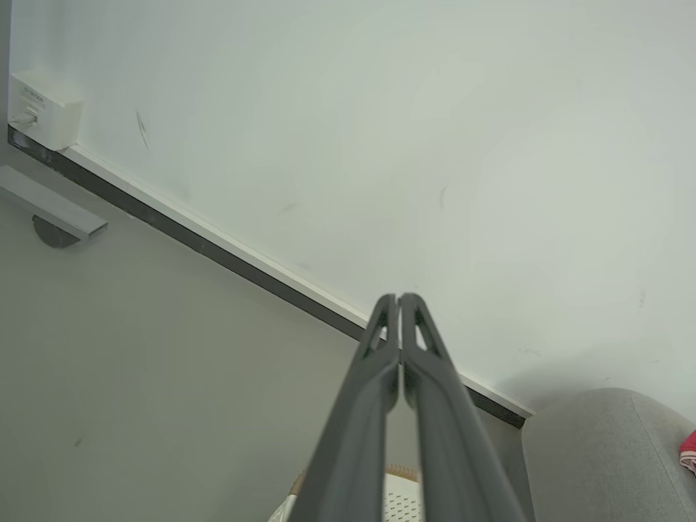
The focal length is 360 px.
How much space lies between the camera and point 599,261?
1.853 ft

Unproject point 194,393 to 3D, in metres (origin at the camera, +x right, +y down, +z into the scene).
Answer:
(-0.228, 0.198, 0.542)

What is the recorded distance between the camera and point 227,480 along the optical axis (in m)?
0.479

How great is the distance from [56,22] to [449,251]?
0.709m

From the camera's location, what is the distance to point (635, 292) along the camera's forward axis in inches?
22.76

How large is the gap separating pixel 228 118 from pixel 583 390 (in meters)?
0.898

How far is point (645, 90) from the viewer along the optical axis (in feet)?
1.411

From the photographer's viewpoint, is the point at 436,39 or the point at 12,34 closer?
the point at 436,39

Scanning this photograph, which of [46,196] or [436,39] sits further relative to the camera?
[46,196]

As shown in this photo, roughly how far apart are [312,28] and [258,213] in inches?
12.09

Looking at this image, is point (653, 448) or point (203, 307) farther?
point (203, 307)

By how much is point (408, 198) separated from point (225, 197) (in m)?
0.326

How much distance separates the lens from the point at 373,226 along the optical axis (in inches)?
24.66

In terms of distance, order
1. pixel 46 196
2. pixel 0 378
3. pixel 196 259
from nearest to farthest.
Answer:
pixel 0 378 → pixel 46 196 → pixel 196 259

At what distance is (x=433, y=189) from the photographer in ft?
1.865

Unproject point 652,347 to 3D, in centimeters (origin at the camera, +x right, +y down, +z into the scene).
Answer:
(61.7, 17.5, 62.9)

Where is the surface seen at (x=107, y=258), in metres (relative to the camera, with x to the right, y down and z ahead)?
(-0.398, -0.003, 0.626)

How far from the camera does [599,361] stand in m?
0.676

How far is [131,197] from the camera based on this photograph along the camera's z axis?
69.1cm

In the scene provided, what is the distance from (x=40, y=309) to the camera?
0.520 metres

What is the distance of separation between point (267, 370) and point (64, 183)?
497 millimetres

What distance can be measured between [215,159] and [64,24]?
0.281 meters

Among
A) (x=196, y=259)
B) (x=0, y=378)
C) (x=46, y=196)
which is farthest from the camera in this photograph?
(x=196, y=259)
